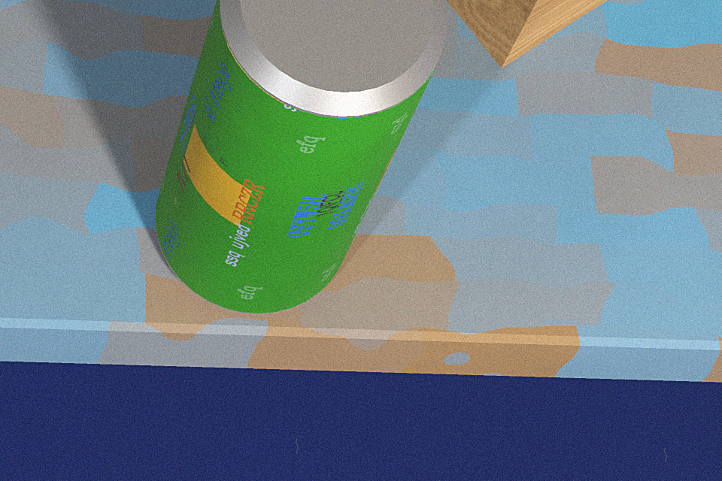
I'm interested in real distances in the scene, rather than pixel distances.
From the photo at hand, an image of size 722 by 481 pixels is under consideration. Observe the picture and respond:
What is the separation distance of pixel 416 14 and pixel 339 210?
0.220 ft

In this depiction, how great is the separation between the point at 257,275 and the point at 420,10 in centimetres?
10.8

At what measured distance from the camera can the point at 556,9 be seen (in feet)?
2.488

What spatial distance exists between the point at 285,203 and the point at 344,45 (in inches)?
2.26

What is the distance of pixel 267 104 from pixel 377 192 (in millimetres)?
139

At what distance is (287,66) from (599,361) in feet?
0.612

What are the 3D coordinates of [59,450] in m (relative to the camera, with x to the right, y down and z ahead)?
(-0.173, 0.120, 1.554)

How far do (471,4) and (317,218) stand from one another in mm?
125

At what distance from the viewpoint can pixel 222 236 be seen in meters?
0.687

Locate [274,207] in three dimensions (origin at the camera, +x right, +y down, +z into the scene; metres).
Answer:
(-0.021, -0.008, 0.661)

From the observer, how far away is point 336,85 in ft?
2.004

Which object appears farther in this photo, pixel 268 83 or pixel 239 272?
pixel 239 272

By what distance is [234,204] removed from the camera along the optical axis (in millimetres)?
668

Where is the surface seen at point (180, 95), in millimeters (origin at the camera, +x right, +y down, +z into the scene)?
(-50, -40, 752)

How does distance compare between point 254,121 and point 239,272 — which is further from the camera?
point 239,272

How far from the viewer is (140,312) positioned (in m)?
0.725

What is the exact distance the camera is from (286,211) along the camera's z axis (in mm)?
663

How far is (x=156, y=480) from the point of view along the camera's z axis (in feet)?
5.112

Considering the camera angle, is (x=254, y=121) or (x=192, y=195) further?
(x=192, y=195)

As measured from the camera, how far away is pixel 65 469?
1.550 metres

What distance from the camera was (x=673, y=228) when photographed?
76.5 centimetres
